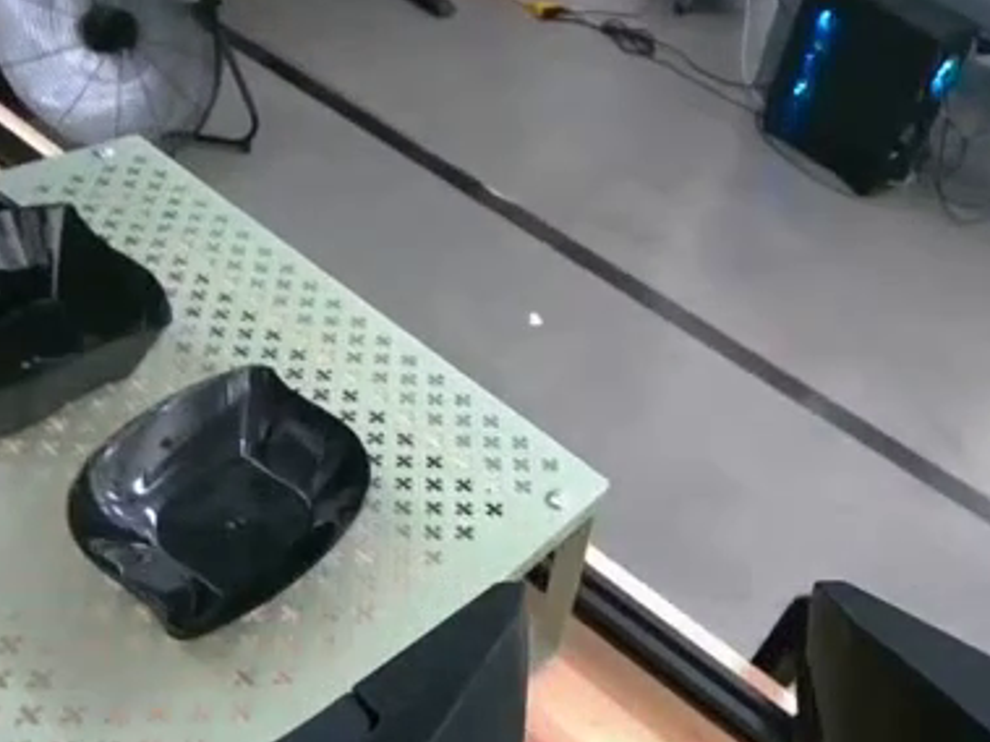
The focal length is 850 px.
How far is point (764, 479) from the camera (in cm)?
178.4
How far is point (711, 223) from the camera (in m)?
2.41
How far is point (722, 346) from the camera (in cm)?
204.8
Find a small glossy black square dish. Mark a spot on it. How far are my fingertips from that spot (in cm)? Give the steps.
Where the fingertips would meet: pixel (685, 614), depth ≈ 10.9 cm
Small glossy black square dish: pixel (215, 495), depth ≈ 28.9 cm
Ahead = object depth − fingertip depth = 28.9 − 10.9 = 18.0 cm
Right of the fingertips ≈ -14.3 cm
Down from the fingertips ≈ -1.0 cm
Distance = √(ahead² + right² + down²) = √(18.0² + (-14.3)² + (-1.0)²) = 23.0 cm
